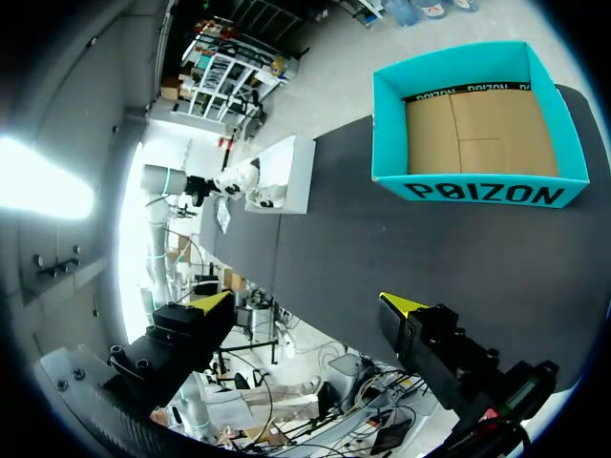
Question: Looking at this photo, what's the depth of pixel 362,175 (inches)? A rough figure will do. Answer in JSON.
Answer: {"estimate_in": 22}

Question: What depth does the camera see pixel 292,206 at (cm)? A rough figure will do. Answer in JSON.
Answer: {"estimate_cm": 70}

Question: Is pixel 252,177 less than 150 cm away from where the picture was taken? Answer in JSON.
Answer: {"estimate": true}

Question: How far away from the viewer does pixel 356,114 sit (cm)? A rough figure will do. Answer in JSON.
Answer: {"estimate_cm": 167}

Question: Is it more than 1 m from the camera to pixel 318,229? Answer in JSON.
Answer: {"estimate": false}

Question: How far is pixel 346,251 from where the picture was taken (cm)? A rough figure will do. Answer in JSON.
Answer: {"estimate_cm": 57}

